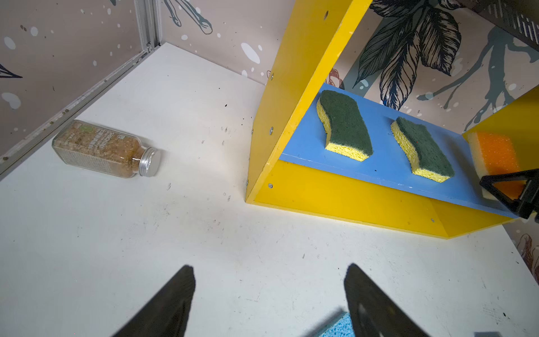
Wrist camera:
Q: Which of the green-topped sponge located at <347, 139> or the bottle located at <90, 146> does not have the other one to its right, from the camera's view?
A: The green-topped sponge
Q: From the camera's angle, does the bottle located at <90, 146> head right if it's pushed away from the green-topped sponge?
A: No
